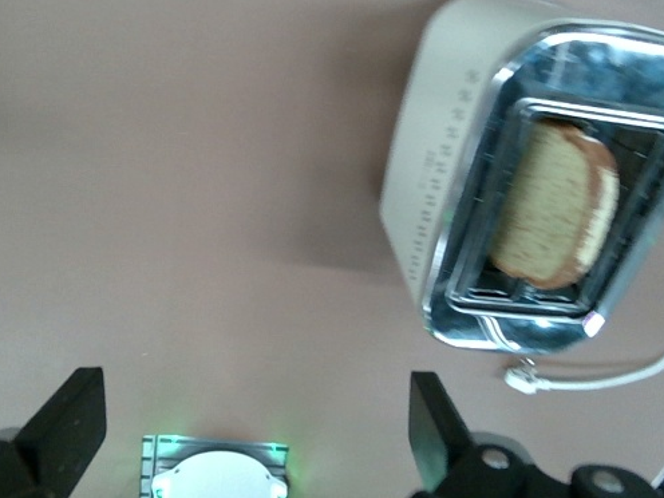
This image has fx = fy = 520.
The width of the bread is 6.7 cm.
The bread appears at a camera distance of 32.1 cm.
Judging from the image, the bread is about 10.0 cm long.
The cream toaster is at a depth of 38.2 cm.
